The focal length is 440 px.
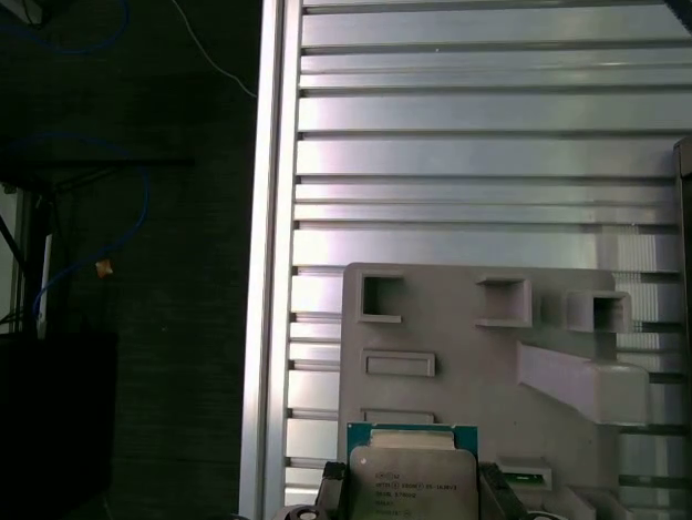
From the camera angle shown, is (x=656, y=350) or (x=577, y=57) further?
(x=577, y=57)

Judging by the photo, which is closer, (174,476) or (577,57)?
(577,57)

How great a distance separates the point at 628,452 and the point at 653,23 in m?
0.350

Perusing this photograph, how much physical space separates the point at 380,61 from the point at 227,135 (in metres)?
0.877

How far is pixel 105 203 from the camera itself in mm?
1171

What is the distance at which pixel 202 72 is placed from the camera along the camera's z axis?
120.0 centimetres

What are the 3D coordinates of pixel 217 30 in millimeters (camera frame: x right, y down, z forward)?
(-357, -637, 1215)

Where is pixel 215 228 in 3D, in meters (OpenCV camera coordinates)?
(-0.341, -0.081, 1.143)

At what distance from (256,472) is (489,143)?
0.333m

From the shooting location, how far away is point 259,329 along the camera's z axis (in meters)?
0.364

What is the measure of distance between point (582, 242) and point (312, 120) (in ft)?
0.811

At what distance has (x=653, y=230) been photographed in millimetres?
352

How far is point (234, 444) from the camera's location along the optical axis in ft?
3.521

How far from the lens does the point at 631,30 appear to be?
1.204 feet

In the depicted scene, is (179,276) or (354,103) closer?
(354,103)

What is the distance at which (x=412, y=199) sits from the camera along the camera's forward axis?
369mm

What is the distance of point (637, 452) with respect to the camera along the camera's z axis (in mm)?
334
